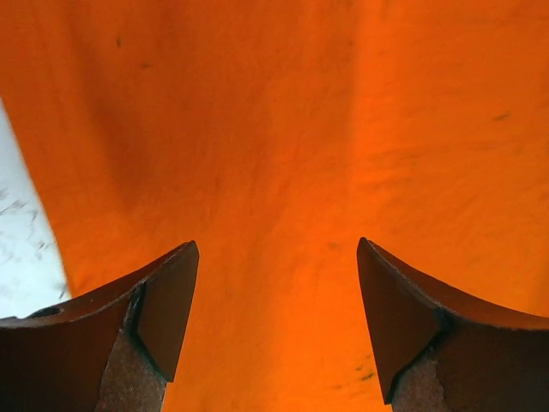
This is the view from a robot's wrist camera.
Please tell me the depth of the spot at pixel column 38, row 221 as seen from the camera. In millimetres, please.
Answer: ~164mm
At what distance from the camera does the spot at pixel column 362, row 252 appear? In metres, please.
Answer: ~0.142m
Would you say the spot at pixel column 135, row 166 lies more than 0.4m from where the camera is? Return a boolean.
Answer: False
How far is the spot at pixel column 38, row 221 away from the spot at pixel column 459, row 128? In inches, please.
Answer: ~10.4in
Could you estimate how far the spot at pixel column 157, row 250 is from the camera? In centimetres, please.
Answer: ~19.1cm
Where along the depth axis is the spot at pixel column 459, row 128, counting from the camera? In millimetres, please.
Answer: ~234mm
